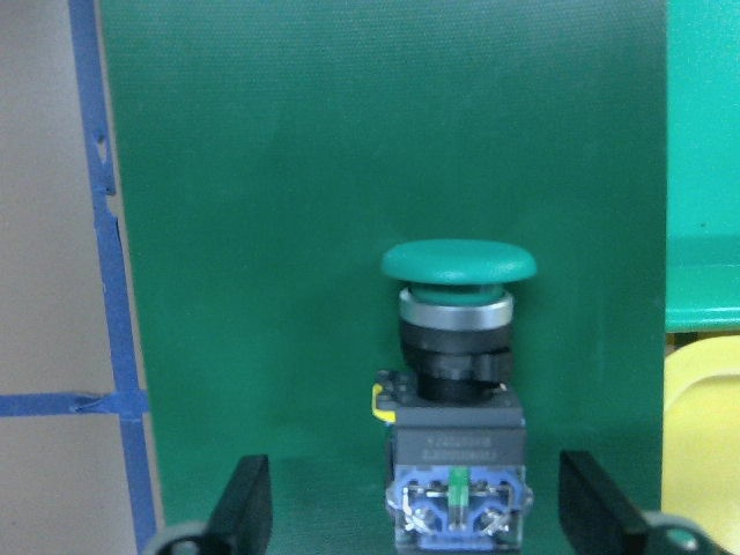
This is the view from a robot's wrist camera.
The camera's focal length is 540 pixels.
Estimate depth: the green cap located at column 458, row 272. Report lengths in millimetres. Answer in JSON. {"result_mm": 132}
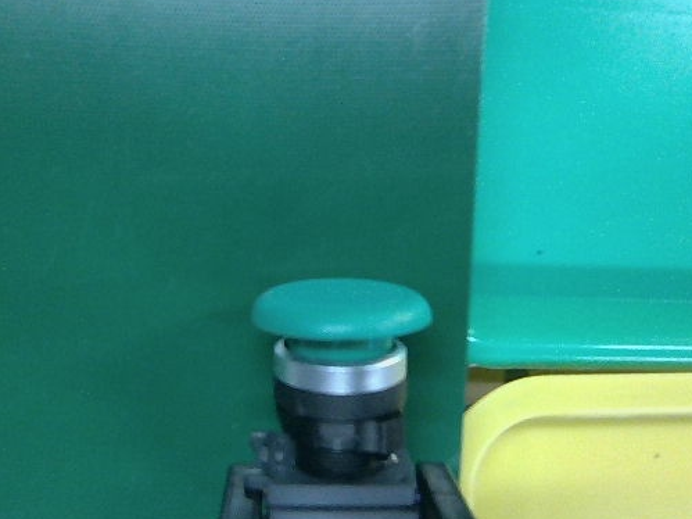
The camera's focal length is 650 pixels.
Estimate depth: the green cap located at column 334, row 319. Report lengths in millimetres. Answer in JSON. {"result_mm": 141}
